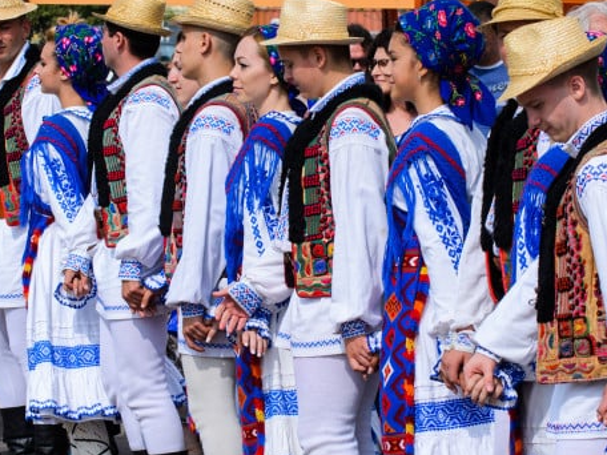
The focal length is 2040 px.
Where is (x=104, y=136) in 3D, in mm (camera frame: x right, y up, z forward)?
(-846, 388, 8654)

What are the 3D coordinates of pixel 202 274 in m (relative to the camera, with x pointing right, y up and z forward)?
(-0.37, -0.18, 7.61)

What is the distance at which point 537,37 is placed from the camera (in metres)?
5.91

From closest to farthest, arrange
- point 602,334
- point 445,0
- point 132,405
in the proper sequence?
point 602,334
point 445,0
point 132,405

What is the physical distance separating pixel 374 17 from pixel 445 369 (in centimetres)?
1392

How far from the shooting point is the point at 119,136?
28.1 ft

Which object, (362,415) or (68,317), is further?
(68,317)

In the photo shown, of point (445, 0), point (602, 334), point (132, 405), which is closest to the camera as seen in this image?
point (602, 334)

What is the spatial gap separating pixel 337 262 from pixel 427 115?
57cm

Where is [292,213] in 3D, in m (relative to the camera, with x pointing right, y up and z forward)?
(-0.04, 0.05, 7.02)

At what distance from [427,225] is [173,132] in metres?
1.77

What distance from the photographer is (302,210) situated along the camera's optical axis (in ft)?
22.9

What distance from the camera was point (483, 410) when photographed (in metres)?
6.64

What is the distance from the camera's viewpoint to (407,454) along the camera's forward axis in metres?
6.63

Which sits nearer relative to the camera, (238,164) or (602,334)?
(602,334)

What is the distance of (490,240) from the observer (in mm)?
6305

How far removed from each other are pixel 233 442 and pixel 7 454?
2845 millimetres

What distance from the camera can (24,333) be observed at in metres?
9.66

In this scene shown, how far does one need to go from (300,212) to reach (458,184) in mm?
605

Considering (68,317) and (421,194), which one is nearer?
(421,194)

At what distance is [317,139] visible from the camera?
274 inches

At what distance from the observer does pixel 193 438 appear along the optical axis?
1091 cm

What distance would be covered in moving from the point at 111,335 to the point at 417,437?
2445 millimetres
